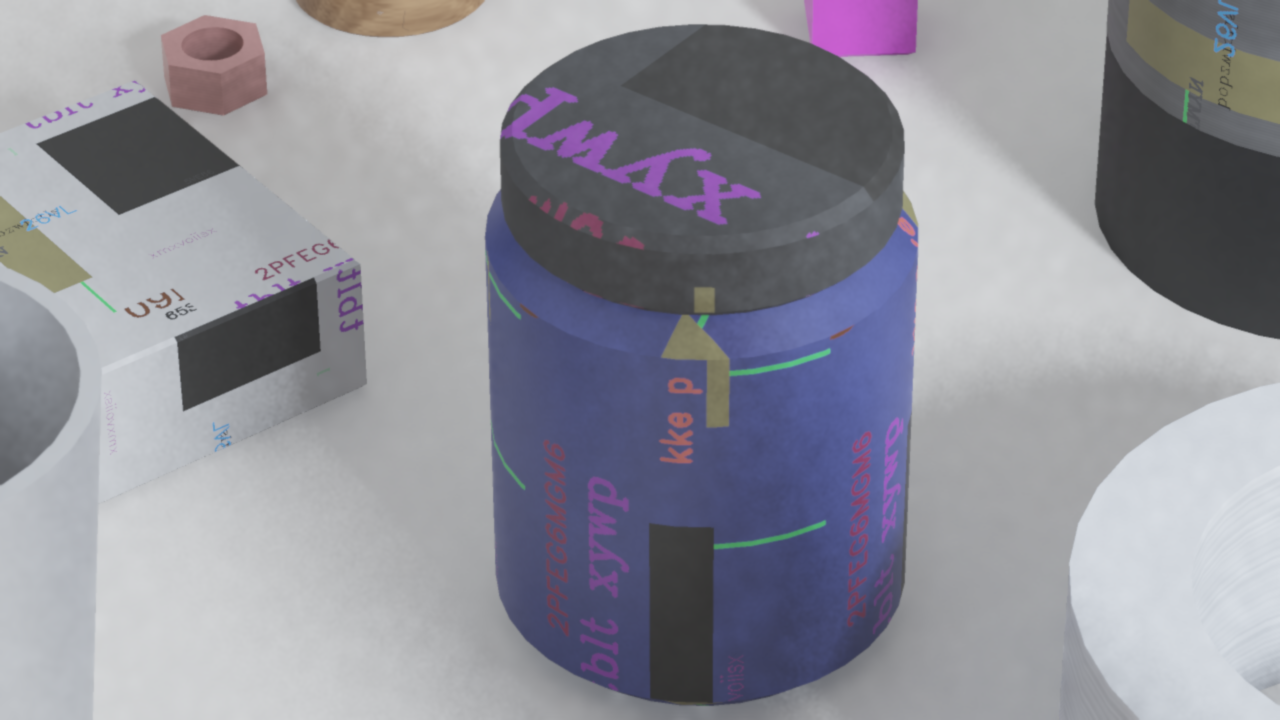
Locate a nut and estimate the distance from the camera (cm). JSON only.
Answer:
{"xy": [214, 65], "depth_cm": 85.4}

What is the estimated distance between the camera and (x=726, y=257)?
2.159ft

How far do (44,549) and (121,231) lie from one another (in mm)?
178

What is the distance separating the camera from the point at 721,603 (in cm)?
69.5

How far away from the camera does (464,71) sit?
87.1cm

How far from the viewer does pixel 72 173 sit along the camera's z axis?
79.2 cm

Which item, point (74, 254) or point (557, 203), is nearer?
point (557, 203)

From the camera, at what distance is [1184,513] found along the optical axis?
680 millimetres

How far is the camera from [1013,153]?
2.777ft

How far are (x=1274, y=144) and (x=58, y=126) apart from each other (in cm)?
22.4

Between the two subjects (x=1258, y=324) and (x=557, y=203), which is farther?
(x=1258, y=324)

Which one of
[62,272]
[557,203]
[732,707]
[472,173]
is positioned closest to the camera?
[557,203]

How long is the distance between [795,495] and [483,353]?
0.123m

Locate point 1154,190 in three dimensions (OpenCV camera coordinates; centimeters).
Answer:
(9.5, -3.1, 79.8)

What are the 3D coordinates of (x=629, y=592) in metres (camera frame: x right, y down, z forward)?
(-0.002, 0.037, 0.697)

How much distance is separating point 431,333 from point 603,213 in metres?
0.142

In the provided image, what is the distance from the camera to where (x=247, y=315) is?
0.759 meters

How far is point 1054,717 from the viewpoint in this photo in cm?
71.4
